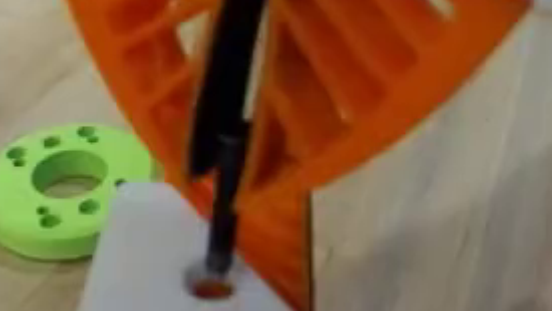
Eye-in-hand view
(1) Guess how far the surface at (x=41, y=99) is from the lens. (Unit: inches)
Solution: 18.5 in.
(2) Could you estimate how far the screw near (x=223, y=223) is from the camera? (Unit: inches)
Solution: 5.4 in.
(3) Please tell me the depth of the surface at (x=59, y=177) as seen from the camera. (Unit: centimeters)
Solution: 40.5 cm.
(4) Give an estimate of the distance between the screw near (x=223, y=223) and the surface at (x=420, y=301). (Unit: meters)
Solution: 0.243 m.
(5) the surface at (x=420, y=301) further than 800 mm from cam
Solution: No.
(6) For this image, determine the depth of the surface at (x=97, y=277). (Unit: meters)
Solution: 0.113 m.
